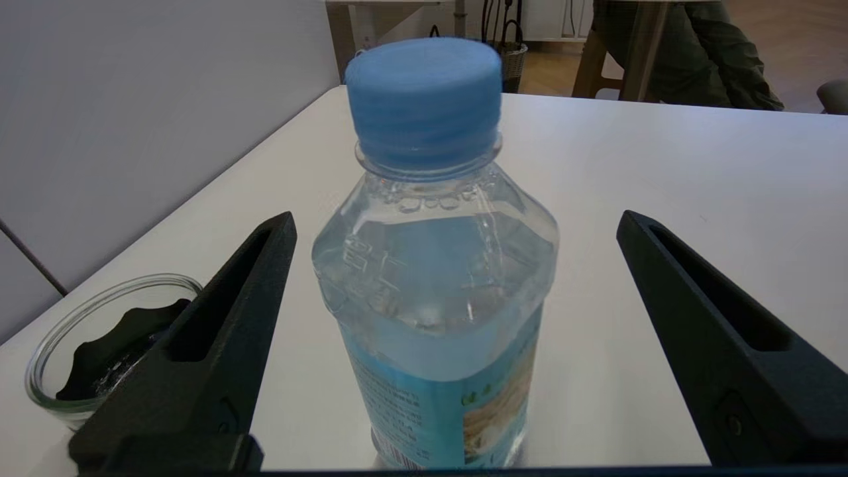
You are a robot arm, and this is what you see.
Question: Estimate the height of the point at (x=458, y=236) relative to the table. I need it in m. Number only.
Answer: 0.14

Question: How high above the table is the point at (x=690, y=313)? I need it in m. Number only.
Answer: 0.13

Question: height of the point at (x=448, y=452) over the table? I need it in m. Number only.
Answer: 0.07

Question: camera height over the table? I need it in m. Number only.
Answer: 0.20

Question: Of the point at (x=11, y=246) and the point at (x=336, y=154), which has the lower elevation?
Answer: point at (x=336, y=154)

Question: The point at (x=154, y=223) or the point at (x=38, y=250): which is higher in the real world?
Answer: point at (x=38, y=250)

